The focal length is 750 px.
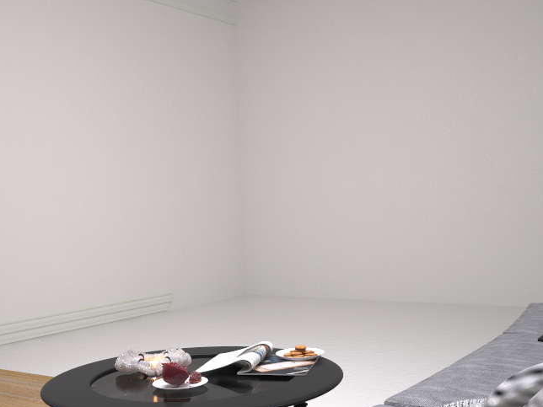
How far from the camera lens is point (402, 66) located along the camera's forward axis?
7074 millimetres

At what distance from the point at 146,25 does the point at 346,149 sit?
2249 millimetres

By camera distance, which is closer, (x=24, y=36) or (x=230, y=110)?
(x=24, y=36)

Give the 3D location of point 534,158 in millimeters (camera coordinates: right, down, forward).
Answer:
(2246, -381, 6412)

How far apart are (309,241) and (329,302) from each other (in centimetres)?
77

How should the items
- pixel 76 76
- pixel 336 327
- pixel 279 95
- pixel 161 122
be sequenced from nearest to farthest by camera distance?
pixel 336 327
pixel 76 76
pixel 161 122
pixel 279 95

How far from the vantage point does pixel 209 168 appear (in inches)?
303

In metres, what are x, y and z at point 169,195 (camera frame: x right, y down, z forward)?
(-0.98, -0.08, 7.16)

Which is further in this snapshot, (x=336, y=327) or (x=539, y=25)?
(x=539, y=25)

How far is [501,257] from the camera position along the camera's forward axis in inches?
259

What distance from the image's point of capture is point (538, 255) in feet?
21.0

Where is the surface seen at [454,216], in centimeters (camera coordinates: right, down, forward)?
(167, 12, 682)

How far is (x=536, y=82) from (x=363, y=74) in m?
1.65

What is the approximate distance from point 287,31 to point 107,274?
124 inches

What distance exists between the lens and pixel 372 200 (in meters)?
7.28

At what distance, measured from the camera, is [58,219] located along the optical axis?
6054mm

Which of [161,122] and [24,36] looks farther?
[161,122]

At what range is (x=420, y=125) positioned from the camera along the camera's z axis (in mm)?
6988

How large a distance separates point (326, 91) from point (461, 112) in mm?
1426

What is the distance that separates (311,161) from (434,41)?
1685 millimetres

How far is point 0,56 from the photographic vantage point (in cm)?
566

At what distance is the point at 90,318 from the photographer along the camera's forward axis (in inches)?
247

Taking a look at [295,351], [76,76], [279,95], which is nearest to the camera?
[295,351]
